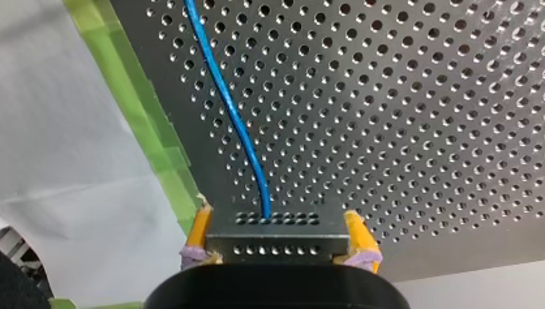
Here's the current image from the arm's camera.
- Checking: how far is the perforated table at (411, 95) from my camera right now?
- approximately 0.341 meters
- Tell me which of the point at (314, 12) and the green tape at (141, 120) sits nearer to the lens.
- the point at (314, 12)
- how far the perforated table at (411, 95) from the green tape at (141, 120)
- approximately 0.253 meters
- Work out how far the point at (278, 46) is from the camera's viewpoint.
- approximately 0.331 meters
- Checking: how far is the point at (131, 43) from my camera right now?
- approximately 0.345 meters
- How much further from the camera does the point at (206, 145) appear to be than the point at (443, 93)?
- approximately 0.057 meters
